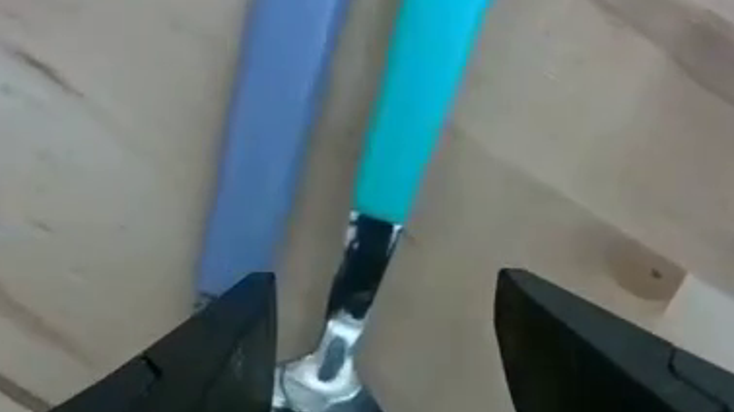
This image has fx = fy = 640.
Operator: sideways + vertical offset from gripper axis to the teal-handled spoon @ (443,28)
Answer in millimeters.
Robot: 7 mm to the right, then 45 mm up
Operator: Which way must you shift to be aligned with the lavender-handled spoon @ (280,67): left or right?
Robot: left
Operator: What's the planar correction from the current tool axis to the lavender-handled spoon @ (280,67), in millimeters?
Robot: 23 mm to the left, then 37 mm up
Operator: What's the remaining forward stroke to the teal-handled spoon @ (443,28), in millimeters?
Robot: roughly 24 mm
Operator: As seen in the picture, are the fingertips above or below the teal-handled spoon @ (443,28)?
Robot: below
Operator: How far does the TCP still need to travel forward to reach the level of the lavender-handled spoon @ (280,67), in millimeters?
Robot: roughly 25 mm
